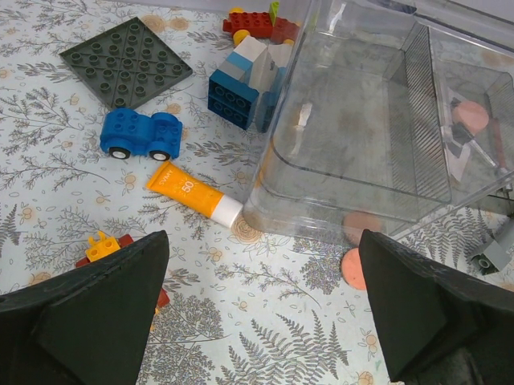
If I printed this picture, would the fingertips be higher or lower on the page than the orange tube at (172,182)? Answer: The fingertips are lower in the picture.
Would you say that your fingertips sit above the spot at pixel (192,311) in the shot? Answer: Yes.
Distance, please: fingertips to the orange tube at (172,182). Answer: The fingertips are 29.2 centimeters from the orange tube at (172,182).
